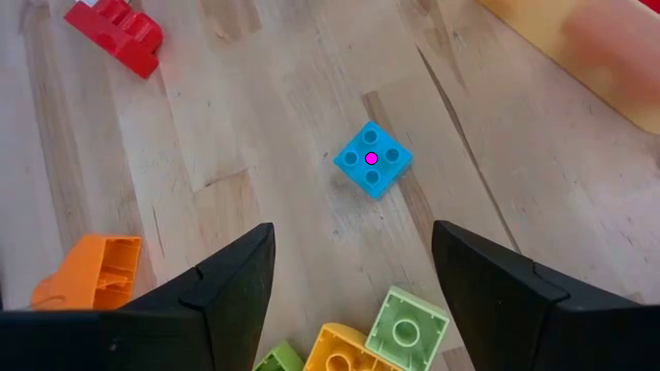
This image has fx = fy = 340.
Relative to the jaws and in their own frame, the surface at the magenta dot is 1.3 cm to the right, 0.4 cm up and 8.2 cm forward.
